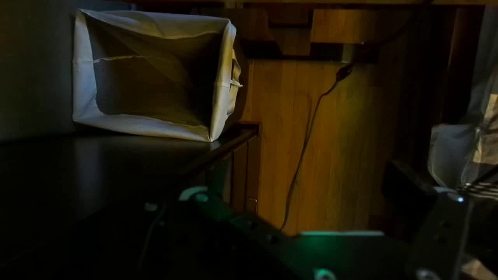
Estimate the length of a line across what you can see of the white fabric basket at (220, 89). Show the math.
Physical size ≈ 47.6 cm
Edges: (72, 69), (239, 81)
Apparent size = √((239 - 72)² + (81 - 69)²) = 167 px
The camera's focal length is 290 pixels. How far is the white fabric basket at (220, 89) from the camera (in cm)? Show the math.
Depth = focal length × physical size / apparent size = 290 × 47.6 / 167 = 82.7 cm
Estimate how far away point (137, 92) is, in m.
1.01
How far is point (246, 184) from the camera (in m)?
1.16
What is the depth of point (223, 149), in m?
0.75
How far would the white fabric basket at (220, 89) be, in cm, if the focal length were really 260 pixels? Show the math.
Depth = focal length × physical size / apparent size = 260 × 47.6 / 167 = 74.1 cm
